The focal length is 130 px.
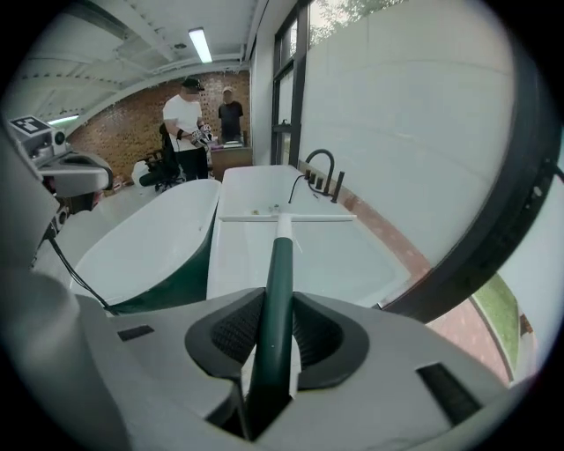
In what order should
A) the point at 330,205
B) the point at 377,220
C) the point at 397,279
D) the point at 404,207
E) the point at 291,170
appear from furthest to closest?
the point at 291,170, the point at 330,205, the point at 377,220, the point at 404,207, the point at 397,279

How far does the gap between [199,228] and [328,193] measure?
1.17 meters

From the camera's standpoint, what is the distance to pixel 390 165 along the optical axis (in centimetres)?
53.3

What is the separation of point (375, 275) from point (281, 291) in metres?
0.57

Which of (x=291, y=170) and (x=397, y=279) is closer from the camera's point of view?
(x=397, y=279)

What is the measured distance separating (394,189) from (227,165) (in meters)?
1.56

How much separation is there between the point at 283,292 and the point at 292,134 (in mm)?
1665

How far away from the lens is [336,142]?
0.87 m

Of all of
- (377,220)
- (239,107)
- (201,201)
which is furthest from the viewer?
(239,107)

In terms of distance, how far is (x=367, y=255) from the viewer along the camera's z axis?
0.55 metres

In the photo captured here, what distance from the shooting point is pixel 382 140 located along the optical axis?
1.767ft

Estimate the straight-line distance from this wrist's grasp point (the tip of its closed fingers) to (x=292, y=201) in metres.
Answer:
1.26

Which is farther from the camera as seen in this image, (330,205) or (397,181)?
(330,205)

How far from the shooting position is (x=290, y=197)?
130.6 cm

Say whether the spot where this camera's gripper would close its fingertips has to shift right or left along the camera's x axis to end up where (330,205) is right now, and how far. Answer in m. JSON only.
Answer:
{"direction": "right", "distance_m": 0.321}

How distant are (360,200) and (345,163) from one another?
29.0 cm

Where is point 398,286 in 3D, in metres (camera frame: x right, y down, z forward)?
(0.454, 0.242, 0.389)

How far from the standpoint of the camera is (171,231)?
97.2 centimetres

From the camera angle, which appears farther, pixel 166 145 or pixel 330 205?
pixel 166 145

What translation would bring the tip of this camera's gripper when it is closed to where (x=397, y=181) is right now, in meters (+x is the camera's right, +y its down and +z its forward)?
(0.580, -0.264, 0.417)

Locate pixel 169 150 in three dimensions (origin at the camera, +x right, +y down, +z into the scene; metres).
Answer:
(-1.632, -1.084, 1.459)

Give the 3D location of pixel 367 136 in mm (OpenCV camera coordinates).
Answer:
(502, -508, 613)

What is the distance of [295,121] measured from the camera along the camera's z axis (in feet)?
4.15

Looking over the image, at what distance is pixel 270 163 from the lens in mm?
2492

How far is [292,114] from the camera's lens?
4.067 ft

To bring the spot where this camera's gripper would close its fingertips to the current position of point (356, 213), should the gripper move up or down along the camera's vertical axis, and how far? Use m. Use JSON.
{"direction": "up", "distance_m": 0.125}

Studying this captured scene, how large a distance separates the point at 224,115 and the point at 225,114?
23 mm
